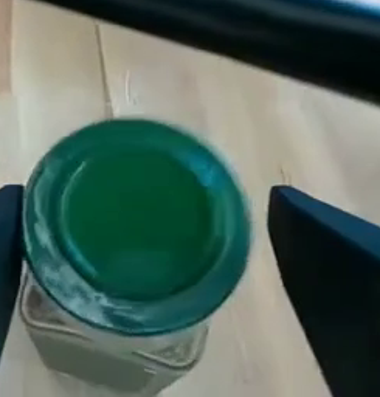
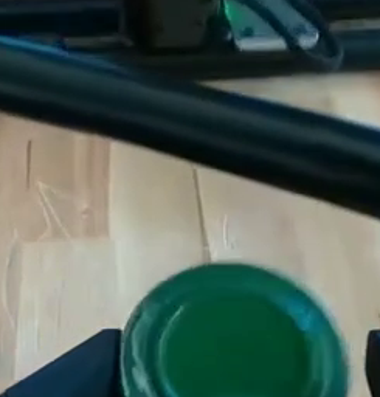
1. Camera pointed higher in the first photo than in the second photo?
no
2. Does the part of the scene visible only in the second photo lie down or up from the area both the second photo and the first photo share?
up
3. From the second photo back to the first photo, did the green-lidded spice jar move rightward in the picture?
no
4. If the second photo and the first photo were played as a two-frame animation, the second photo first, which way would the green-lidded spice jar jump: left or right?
left
